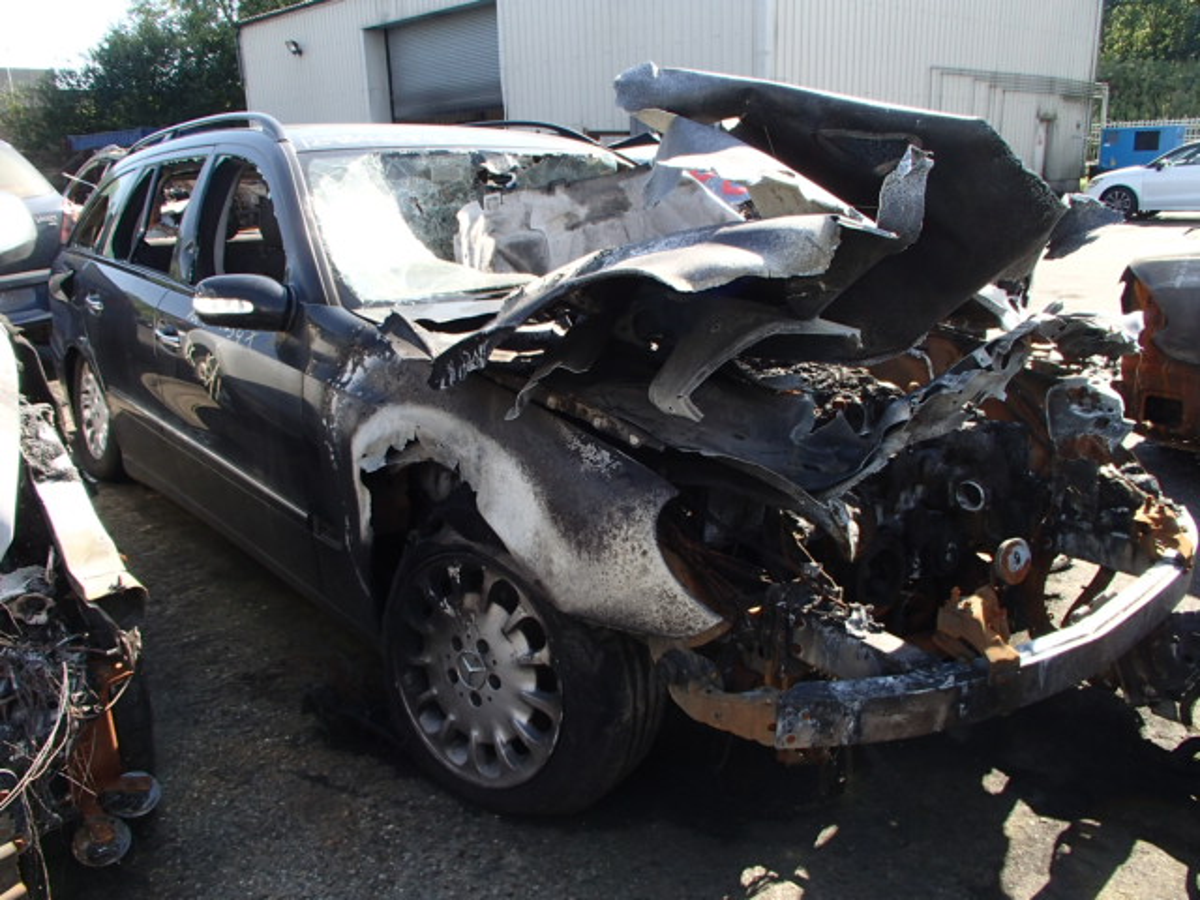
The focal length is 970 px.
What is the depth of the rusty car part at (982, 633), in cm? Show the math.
Edge pixels: (935, 634), (1011, 634)
Actual size ≈ 12.8 cm
Apparent size = 1011 − 935 = 76 px
Distance = focal length × actual size / apparent size = 970 × 12.8 / 76 = 163.4 cm
